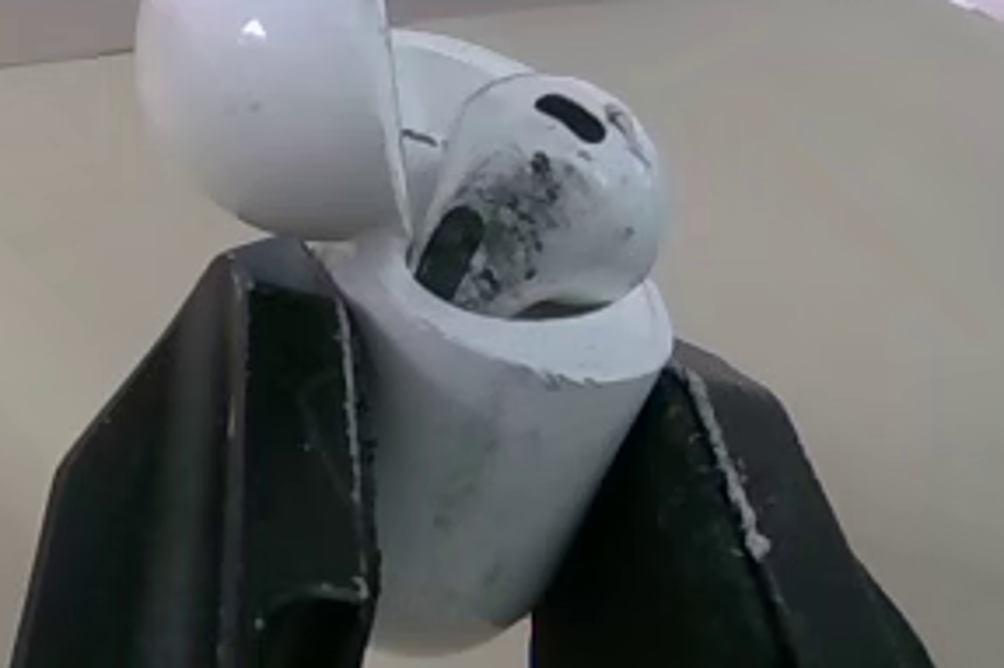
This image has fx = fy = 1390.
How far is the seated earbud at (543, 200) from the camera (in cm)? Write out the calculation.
Actual size: about 1.3 cm
Opposite edges: (436, 175), (664, 230)
Apparent size = sqrt((664 - 436)^2 + (230 - 175)^2) = 235 px
Distance from the camera = focal length * actual size / apparent size = 1390 * 1.3 / 235 = 7.7 cm
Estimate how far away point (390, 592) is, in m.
0.08
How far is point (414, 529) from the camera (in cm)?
7.6
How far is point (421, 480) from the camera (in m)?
0.07
